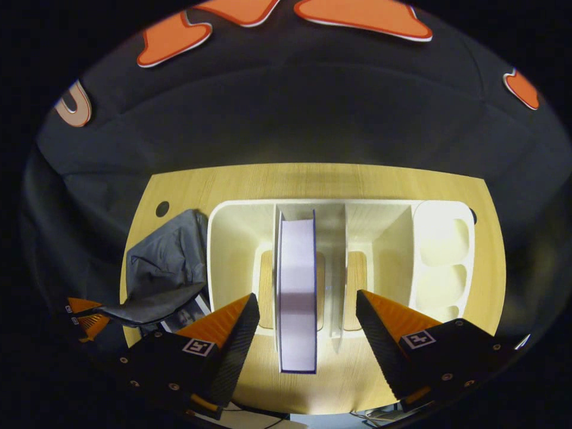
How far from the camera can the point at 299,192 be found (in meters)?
0.43

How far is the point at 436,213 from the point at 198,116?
0.40 m

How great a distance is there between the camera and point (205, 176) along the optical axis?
509 mm

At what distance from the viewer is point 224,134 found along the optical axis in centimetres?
34.5

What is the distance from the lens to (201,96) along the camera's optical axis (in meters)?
0.23

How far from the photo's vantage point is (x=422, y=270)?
17.4cm

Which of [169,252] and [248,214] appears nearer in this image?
[248,214]

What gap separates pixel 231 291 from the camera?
27.5 centimetres

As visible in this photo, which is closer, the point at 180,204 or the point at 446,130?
the point at 446,130

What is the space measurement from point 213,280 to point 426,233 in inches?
11.11

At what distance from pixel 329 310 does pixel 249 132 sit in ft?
1.36

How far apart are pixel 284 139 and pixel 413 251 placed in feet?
1.05

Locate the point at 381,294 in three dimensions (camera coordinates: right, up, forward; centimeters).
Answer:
(15.5, -14.9, 26.0)

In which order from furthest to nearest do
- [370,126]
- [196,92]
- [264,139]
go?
[264,139], [370,126], [196,92]

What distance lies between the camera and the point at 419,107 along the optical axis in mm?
194

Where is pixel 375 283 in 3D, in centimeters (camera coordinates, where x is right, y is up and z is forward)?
(16.2, -14.2, 30.0)

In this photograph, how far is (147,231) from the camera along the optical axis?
0.47m

